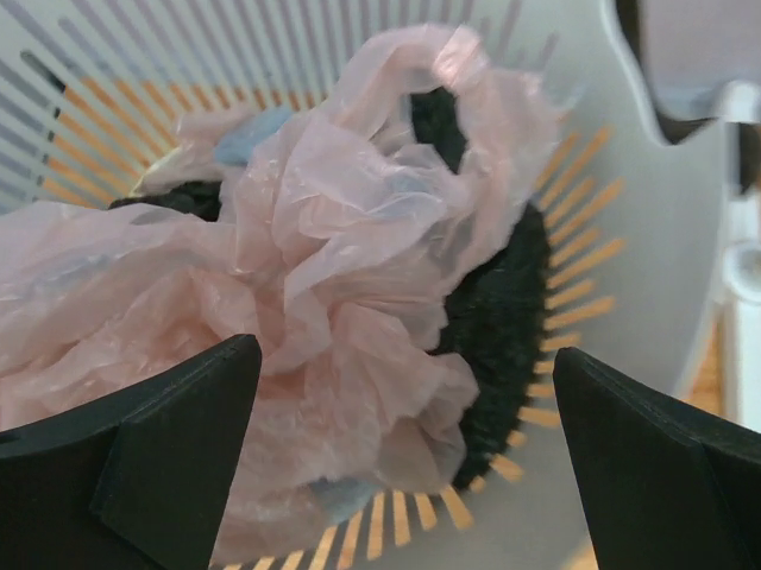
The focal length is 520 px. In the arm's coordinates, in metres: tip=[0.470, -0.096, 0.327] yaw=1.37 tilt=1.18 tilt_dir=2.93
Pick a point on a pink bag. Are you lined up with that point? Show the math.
Pink bag: pixel (74, 297)
Where the gripper would land if it went straight down: (402, 417)
Offset right in the picture ~ -0.114 m
Offset up in the picture ~ 0.022 m
Picture right, in the arm's axes = (cos(yaw), sin(yaw)) = (cos(1.37), sin(1.37)) = (0.199, 0.980)
Picture up, in the arm's axes = (-sin(yaw), cos(yaw)) = (-0.980, 0.199)
Move = offset right * picture right + offset up * picture up = -0.114 * (0.199, 0.980) + 0.022 * (-0.980, 0.199) = (-0.044, -0.107) m
Goal = tip + move = (0.470, -0.096) + (-0.044, -0.107) = (0.426, -0.203) m
Distance to move = sqrt((-0.044)**2 + (-0.107)**2) = 0.116 m
Lined up (within 0.02 m)? 0.116 >= 0.02, so no
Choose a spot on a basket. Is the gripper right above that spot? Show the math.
Basket: pixel (11, 141)
Where the gripper would land if it went straight down: (402, 417)
Offset right in the picture ~ -0.219 m
Offset up in the picture ~ 0.131 m
Picture right, in the arm's axes = (cos(yaw), sin(yaw)) = (cos(1.37), sin(1.37)) = (0.199, 0.980)
Picture up, in the arm's axes = (-sin(yaw), cos(yaw)) = (-0.980, 0.199)
Move = offset right * picture right + offset up * picture up = -0.219 * (0.199, 0.980) + 0.131 * (-0.980, 0.199) = (-0.172, -0.189) m
Goal = tip + move = (0.470, -0.096) + (-0.172, -0.189) = (0.298, -0.285) m
Distance to move = sqrt((-0.172)**2 + (-0.189)**2) = 0.256 m
Lined up (within 0.02 m)? 0.256 >= 0.02, so no
